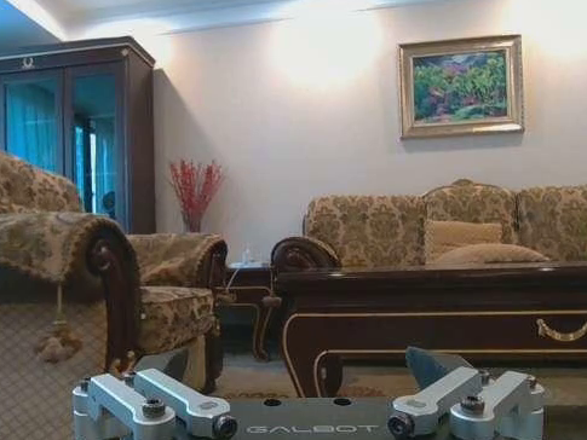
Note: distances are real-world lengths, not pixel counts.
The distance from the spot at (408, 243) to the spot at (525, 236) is 2.3 feet.
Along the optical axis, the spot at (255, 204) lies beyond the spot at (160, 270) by 5.3 feet.
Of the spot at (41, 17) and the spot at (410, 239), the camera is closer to the spot at (410, 239).
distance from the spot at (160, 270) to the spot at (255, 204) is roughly 5.4 feet
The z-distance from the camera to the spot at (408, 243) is 9.8 feet.
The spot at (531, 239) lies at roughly 9.5 feet from the camera.
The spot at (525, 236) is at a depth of 9.6 feet.
